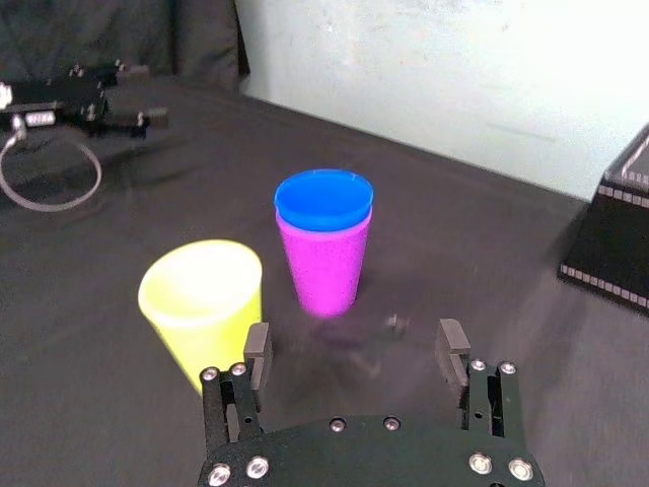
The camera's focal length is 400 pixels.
closer one? the spot at pixel [181, 378] / the spot at pixel [72, 100]
The spot at pixel [181, 378]
depth check: the spot at pixel [336, 119] beyond the spot at pixel [526, 42]?
Yep
Depth of the spot at pixel [404, 290] from the viewer? Answer in m. Roughly is fine.
0.32m
how far away is the spot at pixel [7, 269] from the camera in this shot
Answer in m. Roughly is fine.
0.35m
